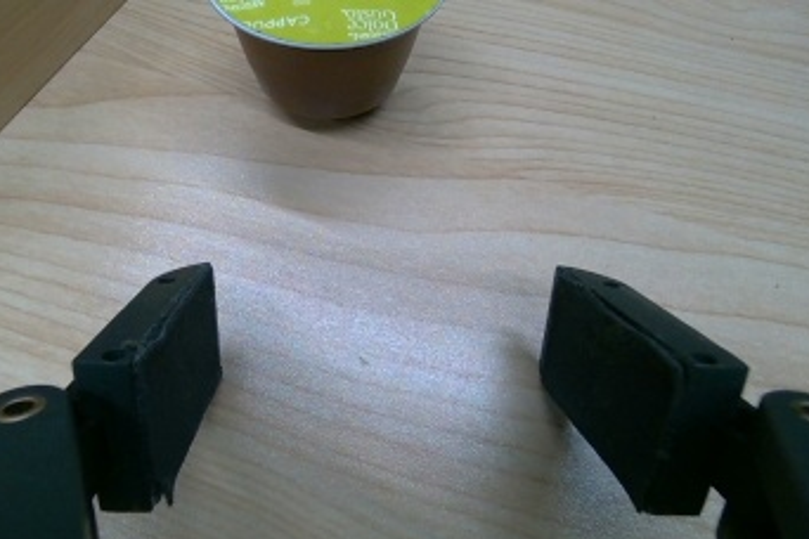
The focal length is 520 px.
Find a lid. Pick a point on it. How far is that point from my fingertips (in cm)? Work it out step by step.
Where the fingertips would meet: at (380, 313), depth ≈ 11.2 cm
Lid: at (327, 24), depth ≈ 10.2 cm
Forward = object depth - fingertip depth = 10.2 - 11.2 = -1.0 cm
Right of the fingertips ≈ -1.1 cm
Down from the fingertips ≈ -5.8 cm
Total distance = √(forward² + right² + down²) = √((-1.0)² + (-1.1)² + (-5.8)²) = 6.0 cm
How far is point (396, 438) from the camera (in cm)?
9.9
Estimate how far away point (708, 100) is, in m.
0.143
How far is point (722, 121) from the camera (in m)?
0.139
